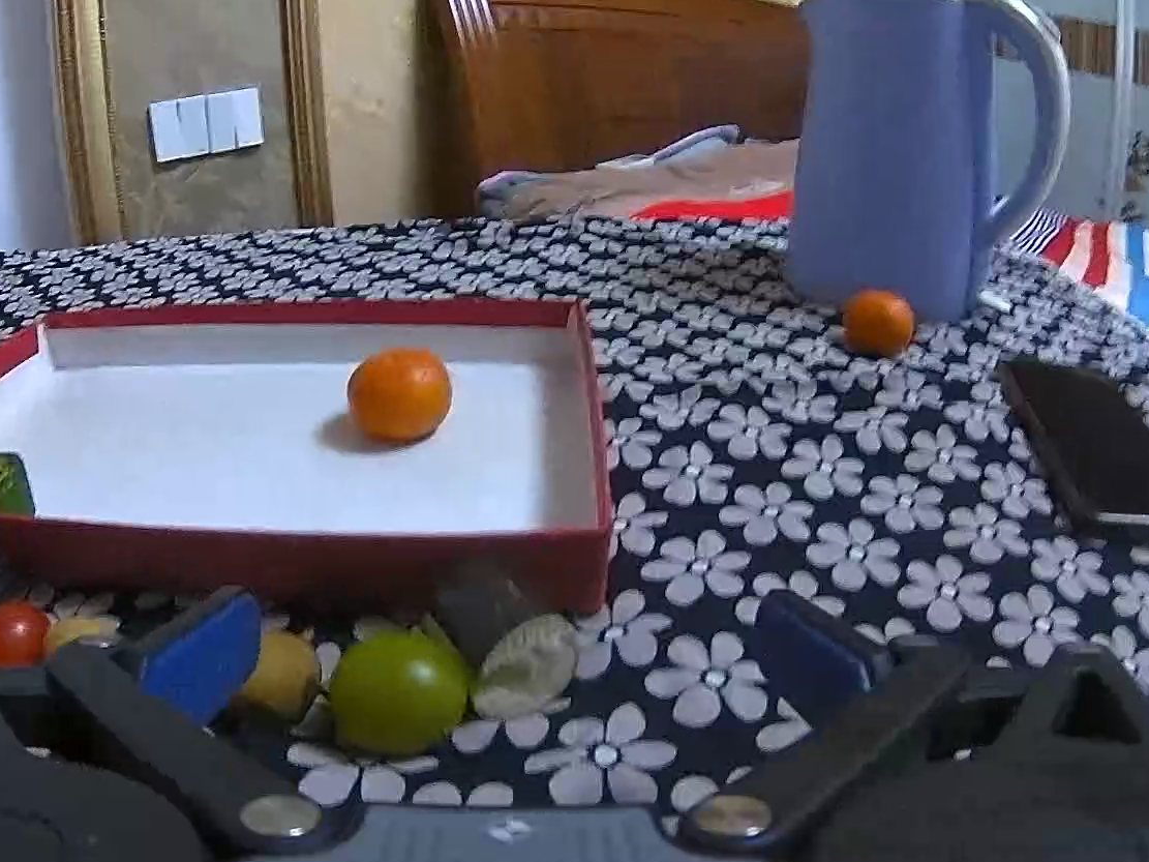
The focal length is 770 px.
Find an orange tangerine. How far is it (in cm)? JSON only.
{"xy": [398, 396], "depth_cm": 31.5}
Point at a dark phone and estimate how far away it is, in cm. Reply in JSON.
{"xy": [1094, 448], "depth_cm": 28.5}
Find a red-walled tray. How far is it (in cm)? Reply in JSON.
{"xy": [282, 544], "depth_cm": 22.3}
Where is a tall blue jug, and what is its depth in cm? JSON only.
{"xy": [913, 146], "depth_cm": 43.0}
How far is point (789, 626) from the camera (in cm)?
11.2
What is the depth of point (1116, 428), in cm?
29.8
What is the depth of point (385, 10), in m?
1.20
